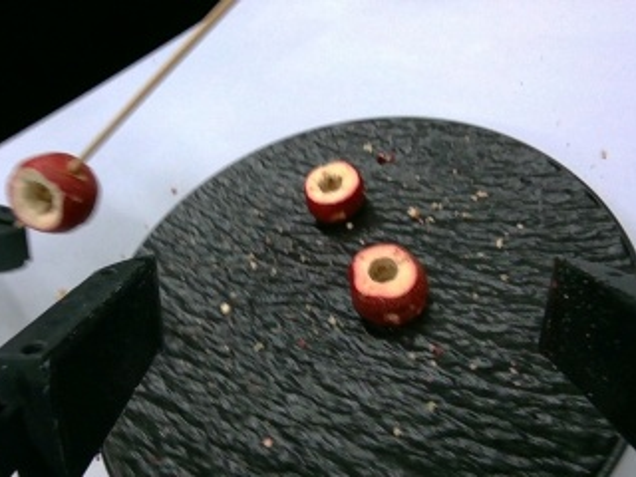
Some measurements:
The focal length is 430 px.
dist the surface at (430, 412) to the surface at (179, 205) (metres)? Roughly 0.163 metres.
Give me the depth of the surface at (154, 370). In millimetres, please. Roughly 172 millimetres.
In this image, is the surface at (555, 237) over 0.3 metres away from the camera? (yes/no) No.
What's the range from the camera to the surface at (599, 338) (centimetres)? Roughly 7.8 centimetres.
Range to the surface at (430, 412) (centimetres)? Roughly 13.8 centimetres.
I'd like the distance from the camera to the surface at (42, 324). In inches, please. Roughly 2.5 inches.
